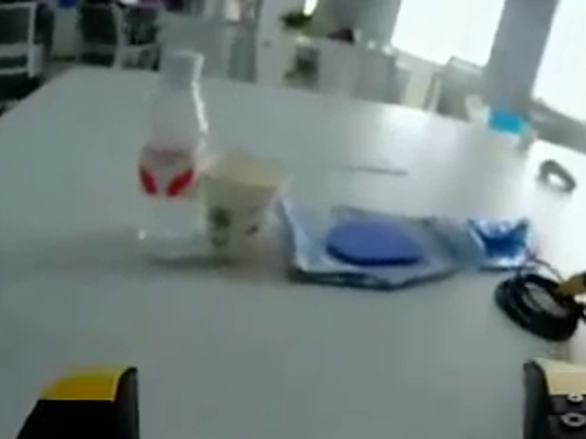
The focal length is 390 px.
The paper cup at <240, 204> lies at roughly 32.5 centimetres from the camera.
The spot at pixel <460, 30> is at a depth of 318.6 centimetres.
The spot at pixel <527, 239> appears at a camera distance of 53.4 centimetres.
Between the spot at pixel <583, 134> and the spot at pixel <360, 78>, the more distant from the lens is the spot at pixel <583, 134>.
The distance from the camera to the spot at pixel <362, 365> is 27.7 centimetres.
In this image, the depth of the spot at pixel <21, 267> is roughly 28.0 centimetres.
